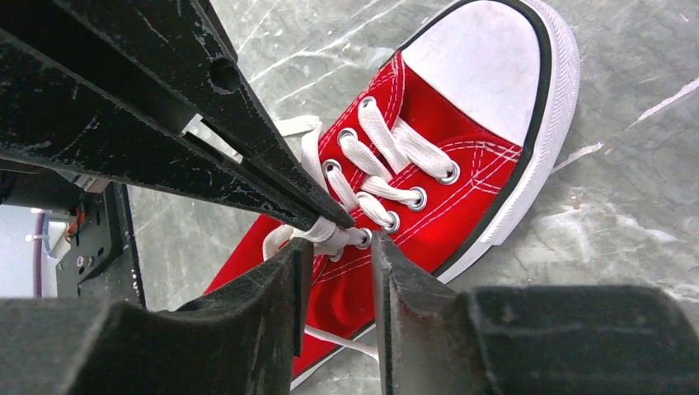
If the white toe cap near x=474, y=57 were moved farther out on its current side of the gripper, which way would it go in the image, left or right?
Answer: Right
To remove the white toe cap near x=474, y=57 from the shot by discarding one half, right or left, which half goes?
Answer: Right
